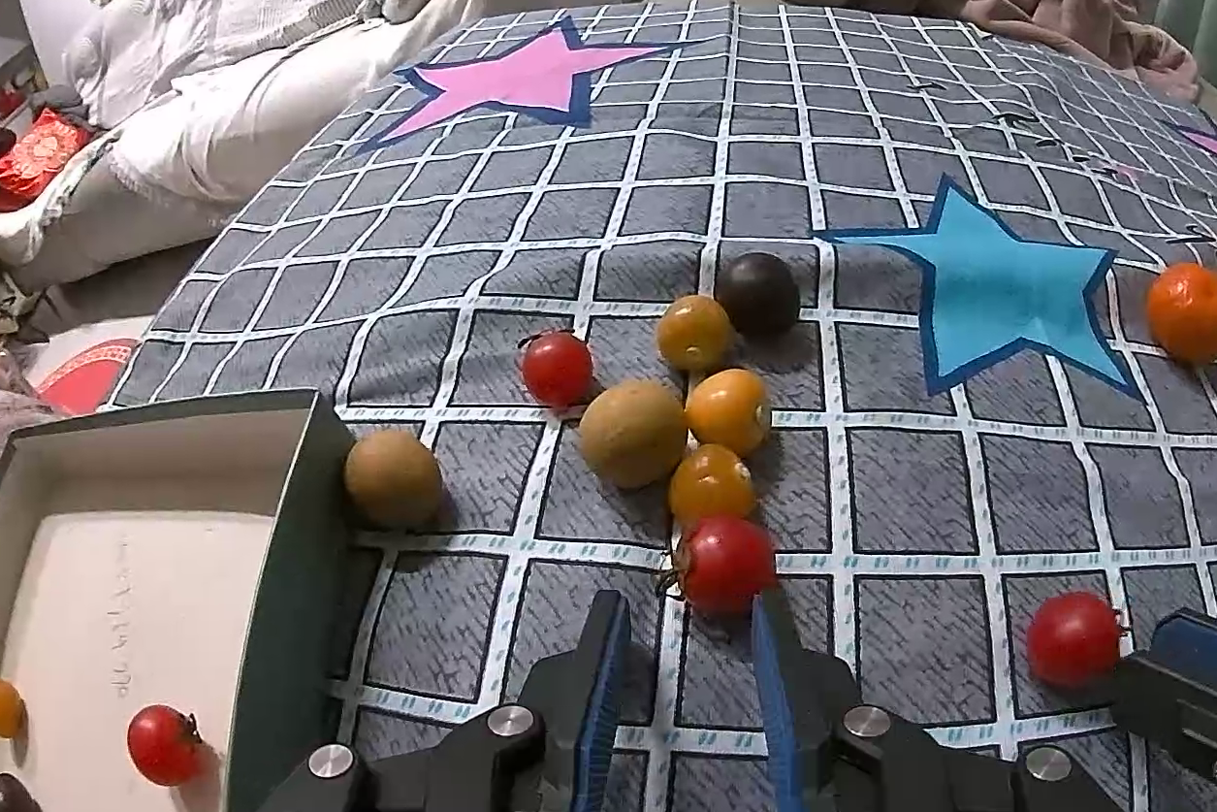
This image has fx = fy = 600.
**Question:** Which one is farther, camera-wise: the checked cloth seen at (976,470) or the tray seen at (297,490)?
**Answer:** checked cloth

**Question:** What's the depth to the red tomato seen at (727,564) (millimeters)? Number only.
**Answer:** 122

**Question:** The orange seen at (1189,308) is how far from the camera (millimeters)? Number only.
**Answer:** 156

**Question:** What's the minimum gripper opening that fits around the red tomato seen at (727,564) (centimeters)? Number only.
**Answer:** 2.1

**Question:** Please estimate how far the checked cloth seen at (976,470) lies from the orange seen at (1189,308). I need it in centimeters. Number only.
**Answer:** 11.6

